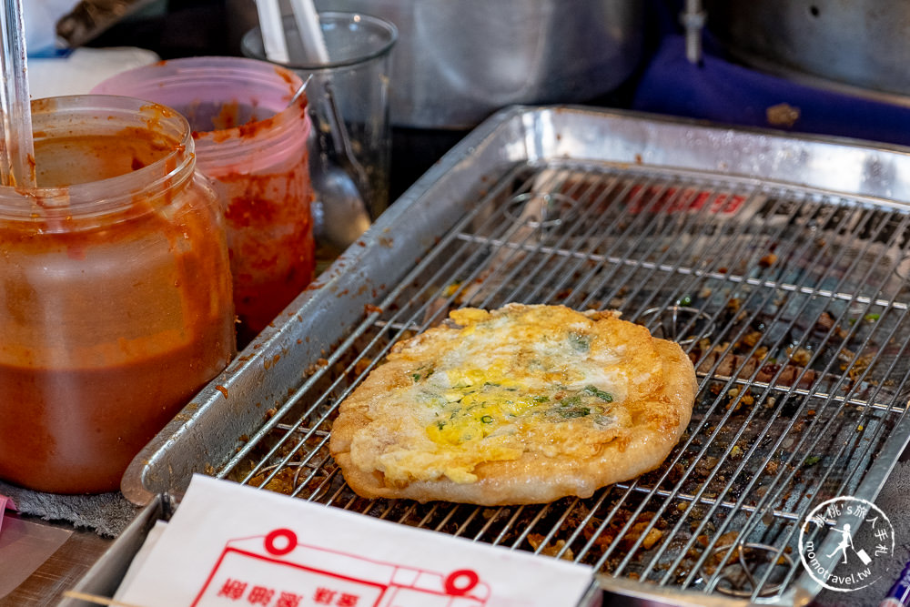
<question>How far off is the metal spoon in jar @ [335, 181] from the spot at [73, 389] in cm?</question>
<answer>25.4 cm</answer>
<question>From the camera, how far is the metal spoon in jar @ [335, 181] in cm?</question>
<answer>83.7 cm</answer>
<question>The fried scallion pancake @ [516, 408] to the spot at [282, 385], how far in cm?</question>
<answer>11.5 cm</answer>
<question>If you measured straight from the spot at [411, 478] to the spot at [727, 12] with a ruler, what would you get in cm?</question>
<answer>47.0 cm</answer>
<question>Along the viewing direction, how far away is the fried scallion pancake @ [516, 408] in cm?</question>
<answer>64.5 cm</answer>
<question>What depth would a depth sensor at the camera report for the spot at [73, 389] in cm?</question>
<answer>62.5 cm</answer>
<question>Is the spot at [282, 385] less than 30 cm away from where the picture was taken? True or false?</question>
<answer>false</answer>
<question>Which is nearer in depth, the spot at [411, 478] or the spot at [727, 12]?</question>
<answer>the spot at [411, 478]</answer>
